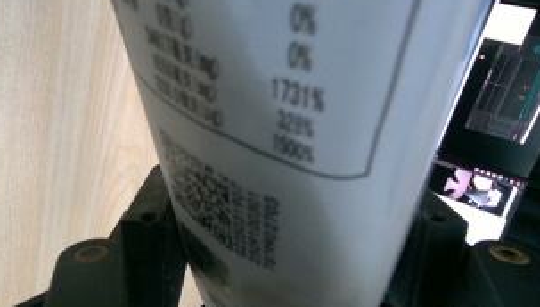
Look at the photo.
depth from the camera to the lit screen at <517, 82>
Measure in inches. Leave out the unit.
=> 50
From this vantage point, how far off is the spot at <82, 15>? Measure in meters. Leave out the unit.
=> 0.18
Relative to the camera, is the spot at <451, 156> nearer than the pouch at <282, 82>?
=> No.
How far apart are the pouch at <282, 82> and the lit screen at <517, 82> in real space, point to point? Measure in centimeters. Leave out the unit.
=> 145
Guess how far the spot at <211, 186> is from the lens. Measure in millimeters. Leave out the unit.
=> 64
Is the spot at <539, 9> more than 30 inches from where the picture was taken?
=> Yes.
